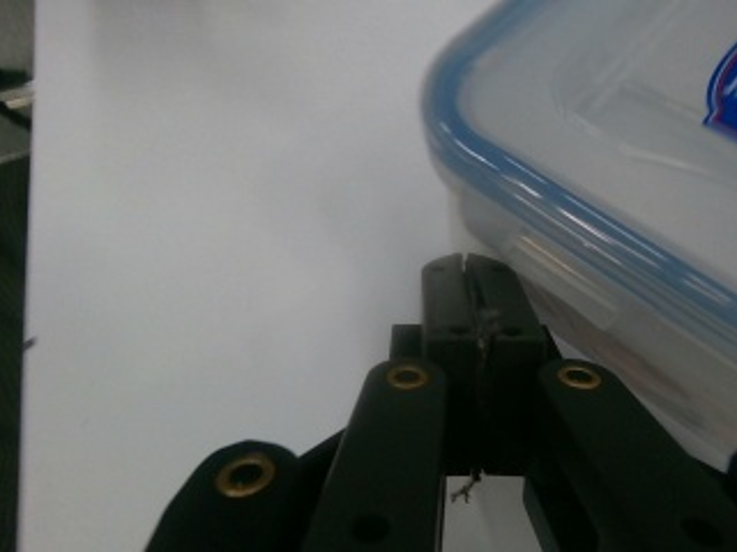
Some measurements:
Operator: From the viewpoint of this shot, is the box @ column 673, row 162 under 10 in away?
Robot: yes
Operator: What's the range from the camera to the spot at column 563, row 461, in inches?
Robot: 2.4 in
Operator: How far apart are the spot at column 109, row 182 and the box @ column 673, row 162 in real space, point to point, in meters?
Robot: 0.162 m
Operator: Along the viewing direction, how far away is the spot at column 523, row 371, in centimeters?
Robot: 7.5 cm
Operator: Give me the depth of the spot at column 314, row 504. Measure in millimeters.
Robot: 61 mm
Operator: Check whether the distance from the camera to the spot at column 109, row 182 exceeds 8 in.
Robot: no
